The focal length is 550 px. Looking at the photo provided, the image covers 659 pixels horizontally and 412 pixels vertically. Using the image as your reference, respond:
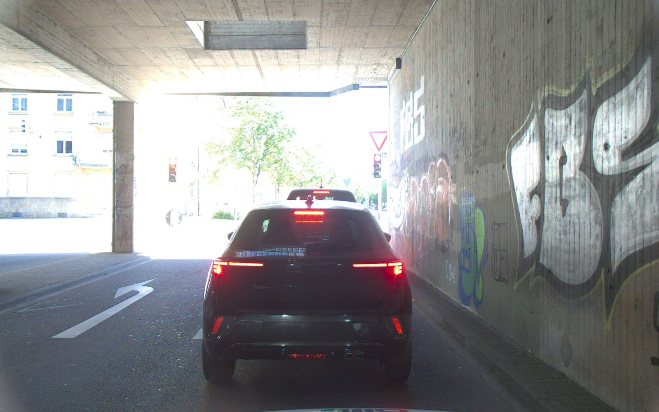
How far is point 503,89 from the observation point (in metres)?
6.46

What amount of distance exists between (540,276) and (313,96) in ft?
42.9

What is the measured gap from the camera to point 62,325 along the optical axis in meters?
6.88

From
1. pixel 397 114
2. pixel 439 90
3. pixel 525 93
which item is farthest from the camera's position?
pixel 397 114

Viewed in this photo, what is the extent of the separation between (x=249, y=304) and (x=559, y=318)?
2.76 m

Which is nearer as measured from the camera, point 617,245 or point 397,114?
point 617,245

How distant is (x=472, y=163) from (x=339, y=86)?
31.7 feet

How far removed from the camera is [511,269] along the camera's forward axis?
246 inches

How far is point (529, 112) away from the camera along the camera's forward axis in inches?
225

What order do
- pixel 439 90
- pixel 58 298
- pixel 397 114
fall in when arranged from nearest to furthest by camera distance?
pixel 58 298
pixel 439 90
pixel 397 114

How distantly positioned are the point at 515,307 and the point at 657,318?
2.52 meters

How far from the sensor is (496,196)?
6.73 meters

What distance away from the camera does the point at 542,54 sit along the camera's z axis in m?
5.39

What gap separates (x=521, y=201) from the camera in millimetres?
5907

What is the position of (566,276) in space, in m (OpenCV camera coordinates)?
(2.03, 0.61, 4.85)

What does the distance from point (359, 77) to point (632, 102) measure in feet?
39.9

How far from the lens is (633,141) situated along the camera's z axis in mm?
3871

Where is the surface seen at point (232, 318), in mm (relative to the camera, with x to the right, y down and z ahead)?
(-797, 856, 4302)

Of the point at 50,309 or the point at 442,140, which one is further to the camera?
the point at 442,140

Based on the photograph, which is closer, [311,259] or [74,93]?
[311,259]

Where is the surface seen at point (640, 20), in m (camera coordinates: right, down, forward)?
(2.09, -1.19, 3.79)

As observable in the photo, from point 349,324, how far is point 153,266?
9.89 metres

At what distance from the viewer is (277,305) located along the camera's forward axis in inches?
167
